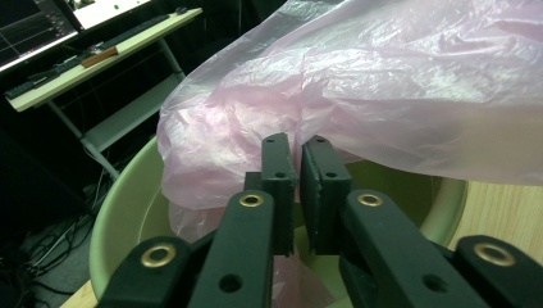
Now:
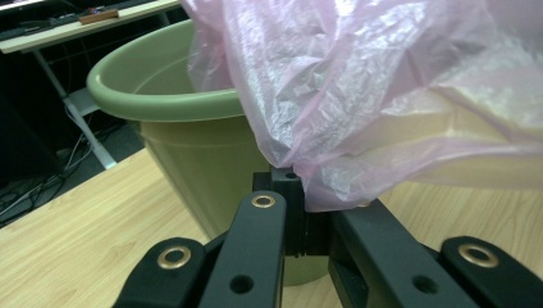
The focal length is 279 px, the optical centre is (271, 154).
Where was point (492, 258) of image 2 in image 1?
on the gripper
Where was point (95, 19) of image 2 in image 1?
[96, 60]
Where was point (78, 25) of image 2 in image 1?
[81, 69]
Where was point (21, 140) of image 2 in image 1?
[48, 188]
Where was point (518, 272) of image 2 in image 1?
on the gripper
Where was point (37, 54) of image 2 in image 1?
[50, 103]
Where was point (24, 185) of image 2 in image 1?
[59, 227]
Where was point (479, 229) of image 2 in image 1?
out of view
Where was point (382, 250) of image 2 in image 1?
on the gripper
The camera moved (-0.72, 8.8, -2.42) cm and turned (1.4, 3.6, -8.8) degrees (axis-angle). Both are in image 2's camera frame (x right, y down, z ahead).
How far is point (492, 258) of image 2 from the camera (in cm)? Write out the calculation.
In image 1: it moves with the camera, so can't triangulate
Depth ≈ 5.5 cm
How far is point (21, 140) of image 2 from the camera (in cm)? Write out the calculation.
In image 1: (48, 188)
Lens distortion: small
With the camera's turn undone = (48, 188) rotated by (-1.4, -3.6, 8.8) degrees = (14, 159)
Parallax in y = 159 − 140 = 19 px
Pixels from centre = 159 − 154 = 5 px
Depth = (focal length × move down − pixels from centre × move ahead) / parallax = (279 × 8.8 − 5 × (-2.42)) / 19 = (2455.2 − (-12.1)) / 19 = 2467.3 / 19 = 129.9 cm
